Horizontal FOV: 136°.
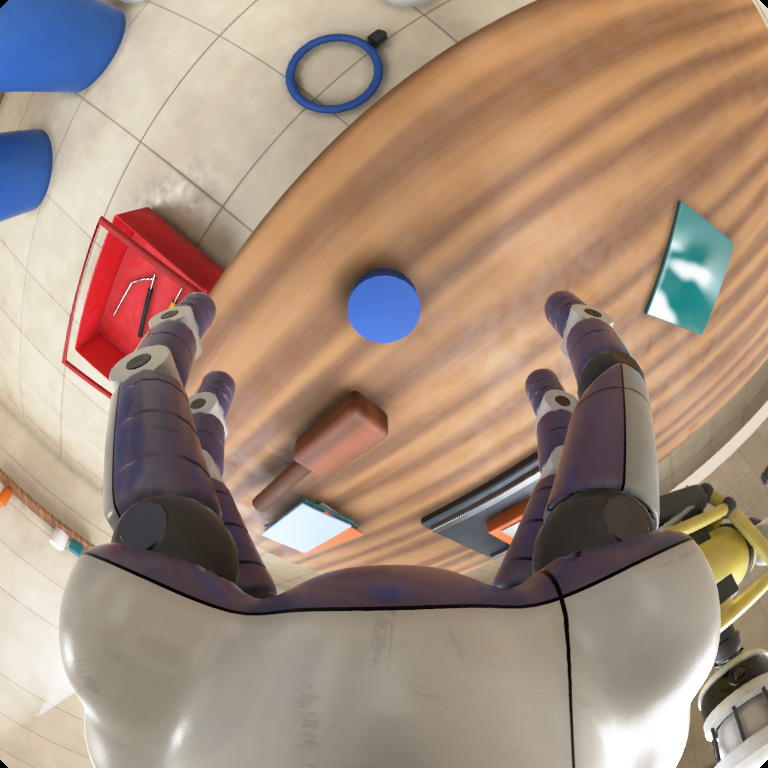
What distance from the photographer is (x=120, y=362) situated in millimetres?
100

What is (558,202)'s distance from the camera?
0.682 feet

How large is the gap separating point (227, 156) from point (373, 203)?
92.5cm

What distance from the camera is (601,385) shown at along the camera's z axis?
0.090m

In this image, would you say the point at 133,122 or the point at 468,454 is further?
the point at 133,122

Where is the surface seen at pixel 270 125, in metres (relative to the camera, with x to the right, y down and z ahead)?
(-0.341, -0.776, 0.712)

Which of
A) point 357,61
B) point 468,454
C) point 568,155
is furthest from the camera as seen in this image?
point 357,61

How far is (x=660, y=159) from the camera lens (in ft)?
0.551

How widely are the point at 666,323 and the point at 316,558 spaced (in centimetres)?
64.6

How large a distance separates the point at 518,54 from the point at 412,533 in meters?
0.590

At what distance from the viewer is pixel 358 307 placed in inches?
9.40

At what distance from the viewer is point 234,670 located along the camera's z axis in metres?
0.027

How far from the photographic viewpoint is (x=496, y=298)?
0.258m

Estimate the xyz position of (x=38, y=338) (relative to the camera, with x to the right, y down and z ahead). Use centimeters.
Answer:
(-191.8, -25.3, 104.3)

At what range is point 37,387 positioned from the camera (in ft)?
4.026

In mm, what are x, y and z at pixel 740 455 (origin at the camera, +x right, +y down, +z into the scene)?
(3481, 698, 1706)

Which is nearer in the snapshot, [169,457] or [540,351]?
[169,457]

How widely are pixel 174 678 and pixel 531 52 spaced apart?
1.132 feet

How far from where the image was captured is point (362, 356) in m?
0.290

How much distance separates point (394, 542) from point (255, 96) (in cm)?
120.8

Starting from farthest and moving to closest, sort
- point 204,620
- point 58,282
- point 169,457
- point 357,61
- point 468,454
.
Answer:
1. point 58,282
2. point 357,61
3. point 468,454
4. point 169,457
5. point 204,620

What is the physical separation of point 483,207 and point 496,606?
0.826 feet

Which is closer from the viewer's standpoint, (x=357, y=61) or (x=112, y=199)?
(x=357, y=61)
